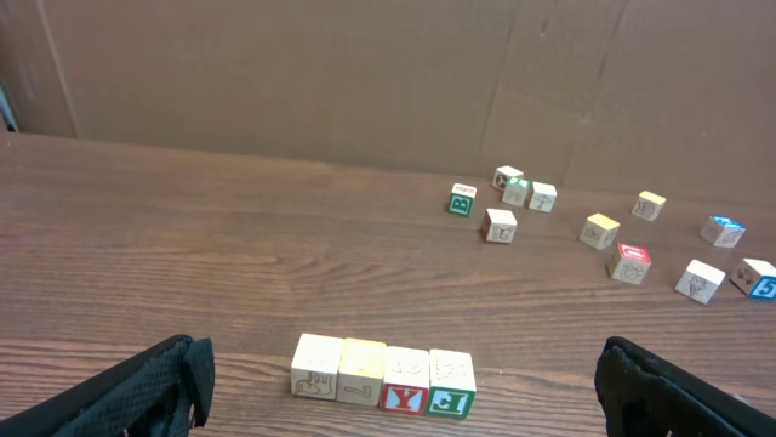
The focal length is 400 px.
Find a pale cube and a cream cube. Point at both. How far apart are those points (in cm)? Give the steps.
Pale cube: pixel (500, 223), depth ≈ 45.3 cm
Cream cube: pixel (319, 350), depth ≈ 26.6 cm
Difference in the image plane ≈ 19.3 cm
Depth difference = 45.3 − 26.6 = 18.7 cm
Straight-line distance = √(difference in the image plane² + depth difference²) = √(19.3² + 18.7²) = 26.9 cm
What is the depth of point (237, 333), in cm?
30.7
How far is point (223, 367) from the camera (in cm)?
28.0
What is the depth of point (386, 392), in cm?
25.6
